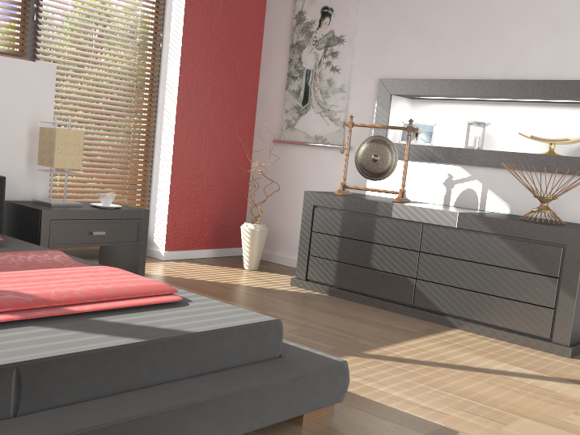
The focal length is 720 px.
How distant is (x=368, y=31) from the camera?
4.85m

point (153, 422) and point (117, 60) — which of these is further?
point (117, 60)

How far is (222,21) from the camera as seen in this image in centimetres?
513

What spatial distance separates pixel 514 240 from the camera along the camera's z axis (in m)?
3.63

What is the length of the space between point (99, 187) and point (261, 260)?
1.38 m

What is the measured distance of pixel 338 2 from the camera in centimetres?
499

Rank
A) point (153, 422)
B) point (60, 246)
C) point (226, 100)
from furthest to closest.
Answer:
point (226, 100) > point (60, 246) > point (153, 422)

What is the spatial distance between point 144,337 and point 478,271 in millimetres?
2299

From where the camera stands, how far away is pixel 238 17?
5237 millimetres

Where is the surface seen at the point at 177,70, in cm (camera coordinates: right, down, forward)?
(-77, -100, 490)

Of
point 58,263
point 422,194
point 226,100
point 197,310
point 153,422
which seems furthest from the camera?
point 226,100

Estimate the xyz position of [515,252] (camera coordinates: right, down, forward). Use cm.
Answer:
(112, 18, 363)

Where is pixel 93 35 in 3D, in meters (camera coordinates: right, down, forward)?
(-1.27, -1.18, 4.61)

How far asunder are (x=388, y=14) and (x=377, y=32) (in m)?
0.14

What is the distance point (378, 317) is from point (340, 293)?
1.46ft

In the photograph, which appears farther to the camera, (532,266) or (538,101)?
(538,101)

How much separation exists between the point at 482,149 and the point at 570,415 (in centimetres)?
205

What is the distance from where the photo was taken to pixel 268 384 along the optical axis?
203cm

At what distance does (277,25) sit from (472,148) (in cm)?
180

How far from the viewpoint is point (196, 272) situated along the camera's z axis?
4.64 m

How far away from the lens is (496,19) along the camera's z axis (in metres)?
4.28

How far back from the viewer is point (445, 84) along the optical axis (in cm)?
447

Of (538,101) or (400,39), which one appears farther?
(400,39)
